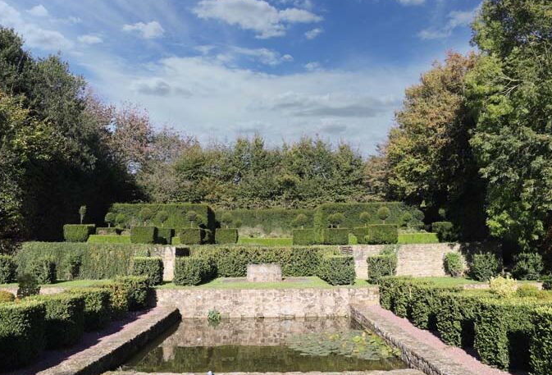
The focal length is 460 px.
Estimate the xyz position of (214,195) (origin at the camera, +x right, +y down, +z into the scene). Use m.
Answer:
(-4.46, 0.59, 33.30)

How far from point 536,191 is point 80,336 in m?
13.6

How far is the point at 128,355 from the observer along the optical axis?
9541 millimetres

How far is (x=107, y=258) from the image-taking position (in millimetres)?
18203

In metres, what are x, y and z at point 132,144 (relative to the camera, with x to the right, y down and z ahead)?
(-11.59, -3.52, 36.97)

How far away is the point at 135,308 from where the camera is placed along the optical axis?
43.8ft

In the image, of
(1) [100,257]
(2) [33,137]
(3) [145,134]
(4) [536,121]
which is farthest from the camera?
(3) [145,134]

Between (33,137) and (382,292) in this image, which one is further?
(33,137)

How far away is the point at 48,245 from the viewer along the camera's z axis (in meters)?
19.3

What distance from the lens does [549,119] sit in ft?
45.4

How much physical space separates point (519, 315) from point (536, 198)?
28.7ft

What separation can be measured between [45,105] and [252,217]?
13.1 metres

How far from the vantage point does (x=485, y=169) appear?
15753 mm

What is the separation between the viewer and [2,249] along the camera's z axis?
20223 millimetres

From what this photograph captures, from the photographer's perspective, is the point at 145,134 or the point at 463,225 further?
the point at 145,134

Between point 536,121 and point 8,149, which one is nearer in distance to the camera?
point 536,121

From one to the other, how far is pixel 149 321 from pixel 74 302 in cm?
292

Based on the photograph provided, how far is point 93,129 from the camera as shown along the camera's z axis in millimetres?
25895

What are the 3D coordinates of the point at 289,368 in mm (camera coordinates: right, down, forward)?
(271, 3501, 8946)

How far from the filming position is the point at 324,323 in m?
13.4

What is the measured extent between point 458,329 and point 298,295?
621cm

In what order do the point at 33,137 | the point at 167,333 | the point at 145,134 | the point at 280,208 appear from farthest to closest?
the point at 145,134, the point at 280,208, the point at 33,137, the point at 167,333

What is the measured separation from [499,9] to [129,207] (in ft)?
70.3
